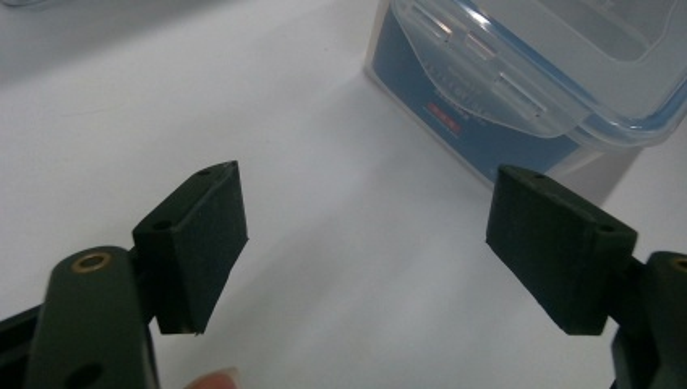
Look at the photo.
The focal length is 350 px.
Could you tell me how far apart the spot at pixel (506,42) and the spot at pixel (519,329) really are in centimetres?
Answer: 11.0
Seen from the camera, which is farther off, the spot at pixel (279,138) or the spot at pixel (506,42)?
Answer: spot at pixel (279,138)
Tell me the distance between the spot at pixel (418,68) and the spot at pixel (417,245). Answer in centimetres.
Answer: 7.9
